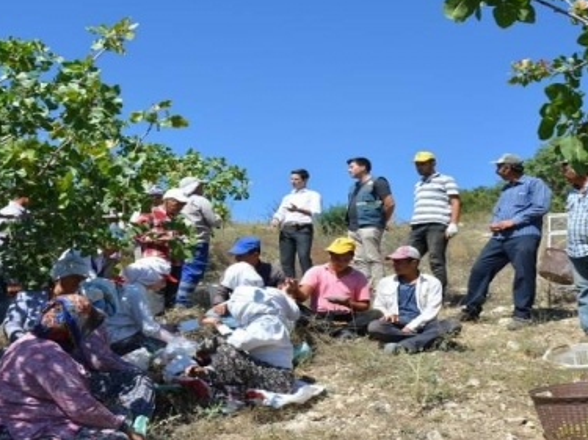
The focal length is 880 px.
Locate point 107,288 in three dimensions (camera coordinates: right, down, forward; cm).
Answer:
(-117, 43, 554)

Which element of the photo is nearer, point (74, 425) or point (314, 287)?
point (74, 425)

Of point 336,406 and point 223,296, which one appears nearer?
point 336,406

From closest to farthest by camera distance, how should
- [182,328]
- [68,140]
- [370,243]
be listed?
[68,140] → [182,328] → [370,243]

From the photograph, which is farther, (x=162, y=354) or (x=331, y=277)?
(x=331, y=277)

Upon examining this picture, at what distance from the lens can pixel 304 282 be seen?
703 centimetres

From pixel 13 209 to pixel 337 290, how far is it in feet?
8.69

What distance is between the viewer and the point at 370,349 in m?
6.31

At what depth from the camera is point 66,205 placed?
3.88m

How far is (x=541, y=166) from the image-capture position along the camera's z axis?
18.2 m

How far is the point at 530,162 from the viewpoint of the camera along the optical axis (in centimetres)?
1918

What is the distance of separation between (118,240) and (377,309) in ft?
9.39

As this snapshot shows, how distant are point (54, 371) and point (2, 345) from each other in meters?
2.82

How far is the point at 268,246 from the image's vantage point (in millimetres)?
14933

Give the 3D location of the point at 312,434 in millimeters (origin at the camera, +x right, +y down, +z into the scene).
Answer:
(105, 1194, 4877)

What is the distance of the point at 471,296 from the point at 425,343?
1.13m

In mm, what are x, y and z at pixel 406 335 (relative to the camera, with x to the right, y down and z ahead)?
(824, 847, 6388)

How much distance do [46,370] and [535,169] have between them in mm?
15964

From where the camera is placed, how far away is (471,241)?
630 inches

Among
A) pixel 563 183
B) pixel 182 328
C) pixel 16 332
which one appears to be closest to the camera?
pixel 16 332

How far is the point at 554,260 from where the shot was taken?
306 inches

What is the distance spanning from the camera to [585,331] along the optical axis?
6156 mm

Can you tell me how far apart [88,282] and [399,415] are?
6.86ft
